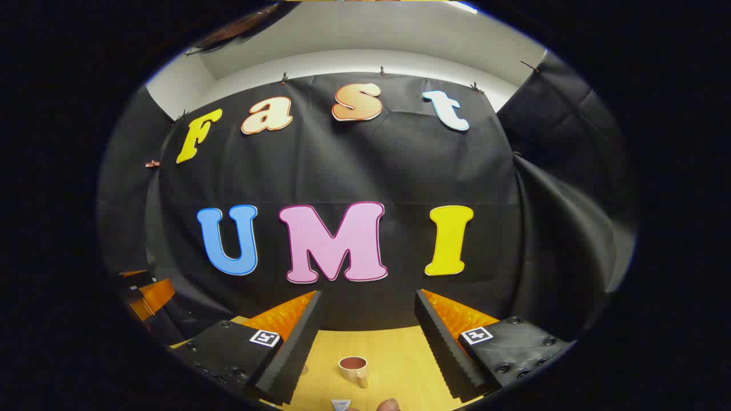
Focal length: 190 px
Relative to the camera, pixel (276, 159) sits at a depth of 59.5 cm.
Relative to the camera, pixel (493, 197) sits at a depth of 67.4 cm.
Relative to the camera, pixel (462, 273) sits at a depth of 64.2 cm.
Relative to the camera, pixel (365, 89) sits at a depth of 68.2 cm.
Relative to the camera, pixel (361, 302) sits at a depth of 61.5 cm.
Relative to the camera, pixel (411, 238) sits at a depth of 62.9 cm.
